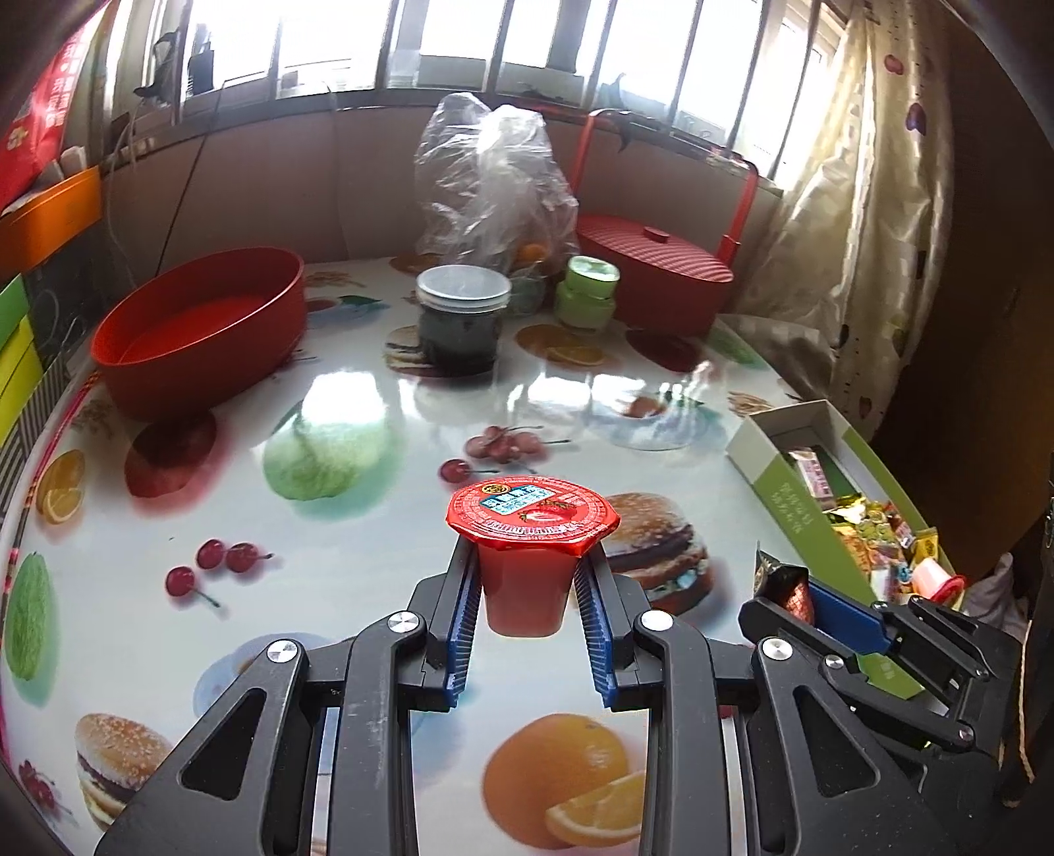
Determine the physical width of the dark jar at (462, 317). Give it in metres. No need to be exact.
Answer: Around 0.06 metres, I'd say.
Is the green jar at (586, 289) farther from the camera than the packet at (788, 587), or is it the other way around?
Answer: The green jar is the farther one.
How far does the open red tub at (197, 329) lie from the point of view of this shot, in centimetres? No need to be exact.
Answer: I'd estimate 29 centimetres.
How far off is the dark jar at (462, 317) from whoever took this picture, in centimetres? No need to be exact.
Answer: 28 centimetres, roughly.
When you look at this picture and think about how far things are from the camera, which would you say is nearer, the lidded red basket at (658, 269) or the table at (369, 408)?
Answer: The table, it seems.
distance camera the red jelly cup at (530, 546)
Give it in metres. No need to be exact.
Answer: Maybe 0.10 metres.
